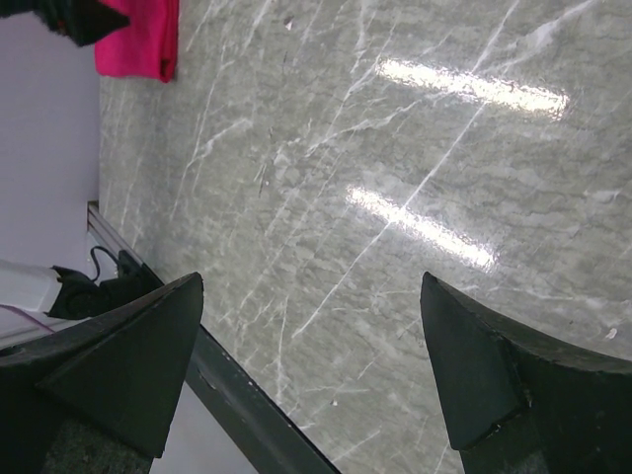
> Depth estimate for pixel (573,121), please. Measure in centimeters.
23.2
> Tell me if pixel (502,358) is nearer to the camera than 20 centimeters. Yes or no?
yes
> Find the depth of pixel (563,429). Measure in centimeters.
6.0
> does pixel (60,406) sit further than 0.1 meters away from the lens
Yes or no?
no
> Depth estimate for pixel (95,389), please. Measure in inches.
3.2
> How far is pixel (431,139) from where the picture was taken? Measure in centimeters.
29.5
